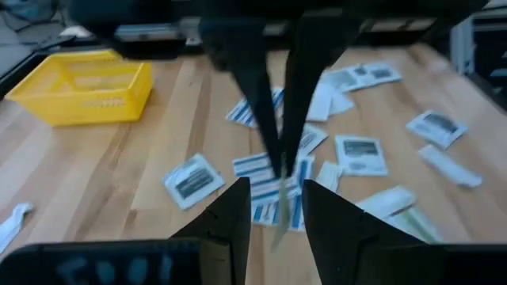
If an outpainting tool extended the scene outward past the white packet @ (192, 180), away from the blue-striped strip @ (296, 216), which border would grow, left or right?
left
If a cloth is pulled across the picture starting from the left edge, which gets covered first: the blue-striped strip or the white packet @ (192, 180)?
the white packet
